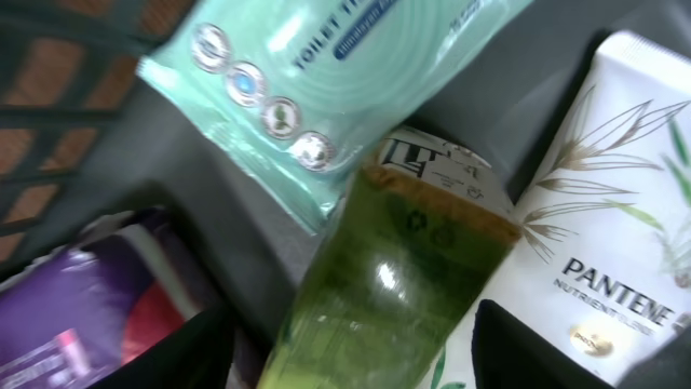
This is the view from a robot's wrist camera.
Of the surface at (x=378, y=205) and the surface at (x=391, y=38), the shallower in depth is the surface at (x=378, y=205).
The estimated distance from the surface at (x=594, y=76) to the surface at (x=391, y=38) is 6.6 centimeters.
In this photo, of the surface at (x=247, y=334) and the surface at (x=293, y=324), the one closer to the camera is the surface at (x=293, y=324).
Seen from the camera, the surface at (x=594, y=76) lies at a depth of 11.0 centimeters.
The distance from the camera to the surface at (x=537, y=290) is 11.3 centimeters.
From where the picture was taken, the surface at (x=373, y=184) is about 8.3 centimeters away.
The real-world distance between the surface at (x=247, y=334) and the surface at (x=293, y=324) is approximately 9.2 centimeters.
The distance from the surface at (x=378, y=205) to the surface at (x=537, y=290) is 6.8 centimeters.
